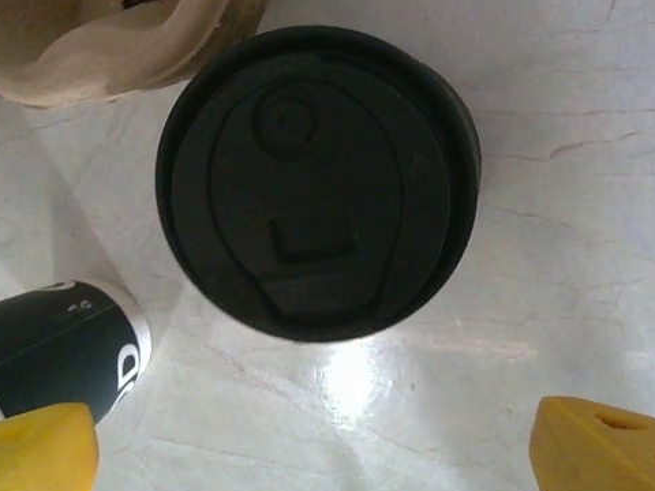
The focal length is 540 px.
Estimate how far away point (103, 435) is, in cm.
30.2
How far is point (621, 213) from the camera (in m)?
0.19
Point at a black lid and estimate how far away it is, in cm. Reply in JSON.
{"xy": [317, 179], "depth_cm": 13.4}
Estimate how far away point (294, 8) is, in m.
0.20
